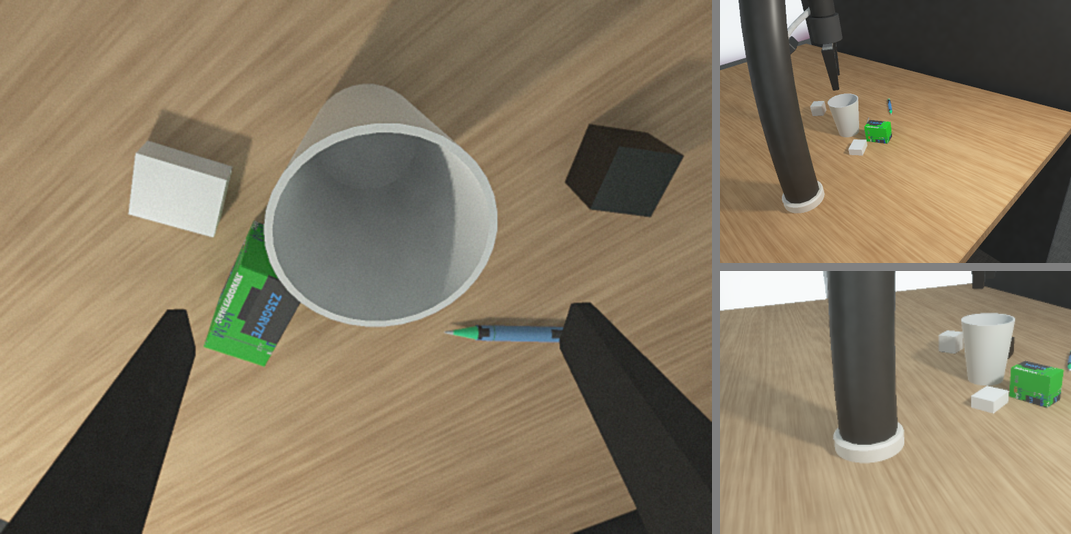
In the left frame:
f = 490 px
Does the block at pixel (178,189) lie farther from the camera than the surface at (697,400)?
no

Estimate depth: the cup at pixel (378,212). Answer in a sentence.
In this image, the depth of the cup at pixel (378,212) is roughly 26.4 centimetres.

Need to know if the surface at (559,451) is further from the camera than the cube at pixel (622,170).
yes

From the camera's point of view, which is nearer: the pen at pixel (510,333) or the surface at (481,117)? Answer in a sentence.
Between the surface at (481,117) and the pen at pixel (510,333), the nearer to the camera turns out to be the surface at (481,117).

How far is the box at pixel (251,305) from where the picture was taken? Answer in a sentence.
Seen from the camera, the box at pixel (251,305) lies at a depth of 26.9 centimetres.

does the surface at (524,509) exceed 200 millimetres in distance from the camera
yes

